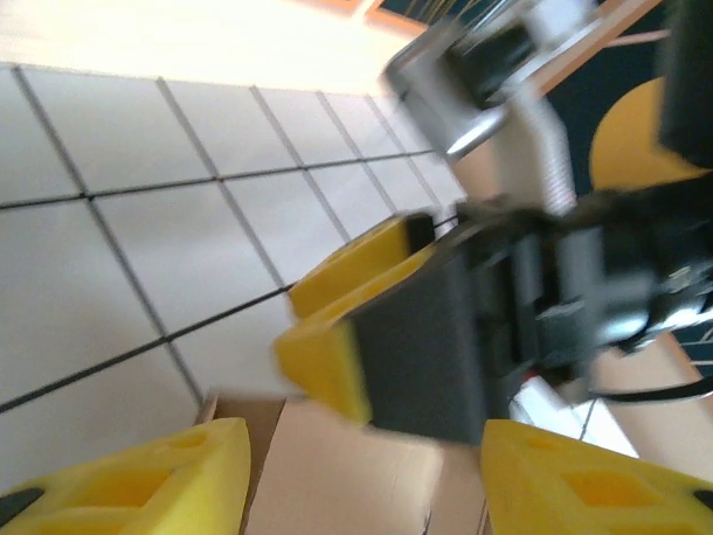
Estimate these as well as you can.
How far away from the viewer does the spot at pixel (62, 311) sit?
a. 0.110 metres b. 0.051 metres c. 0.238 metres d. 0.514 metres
c.
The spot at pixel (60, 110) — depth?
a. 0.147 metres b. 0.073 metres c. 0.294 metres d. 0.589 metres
c.
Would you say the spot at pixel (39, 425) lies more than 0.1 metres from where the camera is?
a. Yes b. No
a.
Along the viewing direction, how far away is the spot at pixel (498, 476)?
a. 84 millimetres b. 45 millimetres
a.
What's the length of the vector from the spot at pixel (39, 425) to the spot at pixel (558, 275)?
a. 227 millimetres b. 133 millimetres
a.
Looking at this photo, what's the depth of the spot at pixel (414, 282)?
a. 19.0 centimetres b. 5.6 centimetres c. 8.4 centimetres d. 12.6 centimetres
d.
